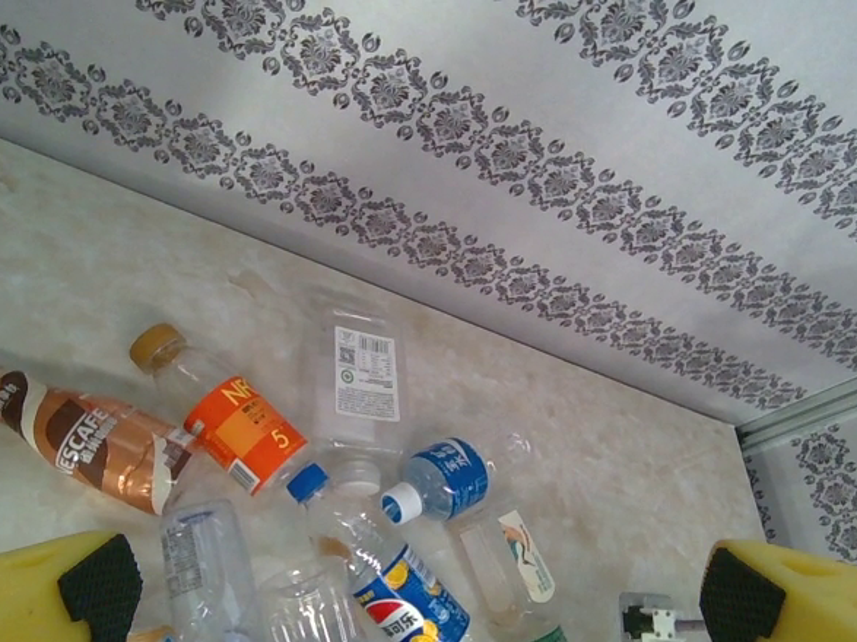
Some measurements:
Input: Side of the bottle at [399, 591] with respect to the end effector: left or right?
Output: Aligning the TCP with the bottle at [399, 591] requires a shift to the left.
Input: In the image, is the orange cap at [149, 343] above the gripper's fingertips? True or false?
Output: True.
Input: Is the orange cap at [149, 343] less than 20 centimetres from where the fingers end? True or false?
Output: false
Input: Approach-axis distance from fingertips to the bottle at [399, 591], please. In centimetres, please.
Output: The approach depth from the fingertips to the bottle at [399, 591] is about 23.3 centimetres.
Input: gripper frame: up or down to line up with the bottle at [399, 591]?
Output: In the gripper's frame, pointing straight at the bottle at [399, 591] requires the gripper to move down.
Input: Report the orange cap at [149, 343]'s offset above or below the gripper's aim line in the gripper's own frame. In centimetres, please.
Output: The TCP, moving up or down in the tool frame to center on the orange cap at [149, 343], needs to go 11.0 centimetres down.
